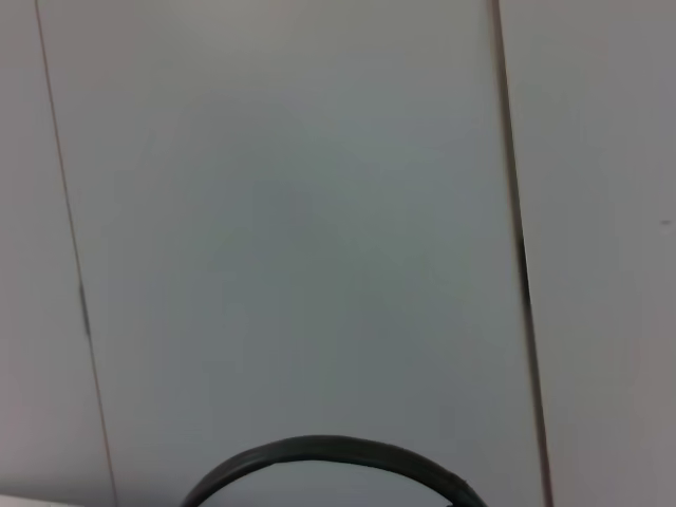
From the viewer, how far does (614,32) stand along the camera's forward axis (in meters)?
0.375

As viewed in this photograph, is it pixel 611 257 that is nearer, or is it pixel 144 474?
pixel 611 257

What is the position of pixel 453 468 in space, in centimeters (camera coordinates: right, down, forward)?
(7.7, 15.2, 45.9)

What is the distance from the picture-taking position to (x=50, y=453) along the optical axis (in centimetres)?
61.8

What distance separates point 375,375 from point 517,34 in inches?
9.98

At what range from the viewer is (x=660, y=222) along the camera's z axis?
380 millimetres

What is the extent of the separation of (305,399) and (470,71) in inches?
10.75

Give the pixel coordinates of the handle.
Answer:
(327,456)

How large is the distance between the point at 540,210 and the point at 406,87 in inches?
4.80

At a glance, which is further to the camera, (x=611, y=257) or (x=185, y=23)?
(x=185, y=23)

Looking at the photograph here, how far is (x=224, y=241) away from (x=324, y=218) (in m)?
0.092

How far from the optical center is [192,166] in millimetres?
515

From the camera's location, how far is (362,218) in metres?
0.462

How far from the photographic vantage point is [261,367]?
516mm

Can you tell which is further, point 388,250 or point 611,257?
point 388,250

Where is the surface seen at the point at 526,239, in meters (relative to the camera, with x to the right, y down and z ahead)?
(0.117, -0.010, 0.414)

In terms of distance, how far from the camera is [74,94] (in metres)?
0.552

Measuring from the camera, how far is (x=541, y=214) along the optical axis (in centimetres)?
40.9
